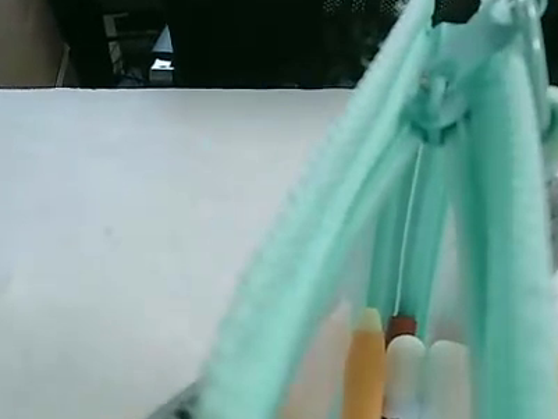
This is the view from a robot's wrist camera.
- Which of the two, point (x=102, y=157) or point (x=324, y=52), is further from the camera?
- Point (x=324, y=52)
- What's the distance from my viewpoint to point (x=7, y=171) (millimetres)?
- 419 mm
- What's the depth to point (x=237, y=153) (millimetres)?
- 425 mm
